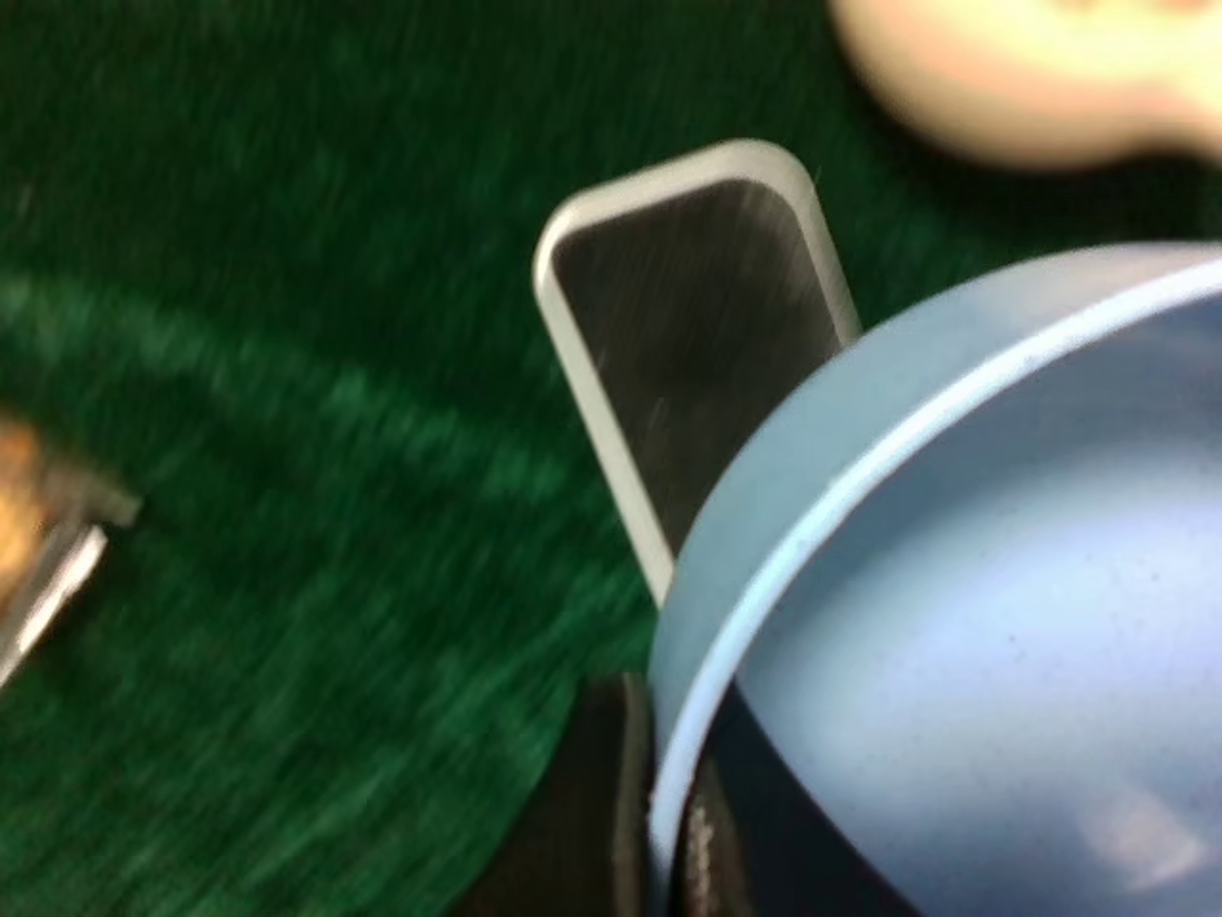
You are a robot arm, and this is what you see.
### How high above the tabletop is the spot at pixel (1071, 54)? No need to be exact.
6cm

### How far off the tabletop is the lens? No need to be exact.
26cm

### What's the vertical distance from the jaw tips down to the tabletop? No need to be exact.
15cm

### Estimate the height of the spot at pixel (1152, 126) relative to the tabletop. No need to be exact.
4cm

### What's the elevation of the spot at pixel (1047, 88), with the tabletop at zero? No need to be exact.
5cm

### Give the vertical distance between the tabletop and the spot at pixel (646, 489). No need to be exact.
3cm

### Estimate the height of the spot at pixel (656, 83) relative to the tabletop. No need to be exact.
0cm

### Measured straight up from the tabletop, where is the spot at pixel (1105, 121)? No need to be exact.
4cm

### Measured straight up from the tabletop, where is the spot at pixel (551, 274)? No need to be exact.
2cm

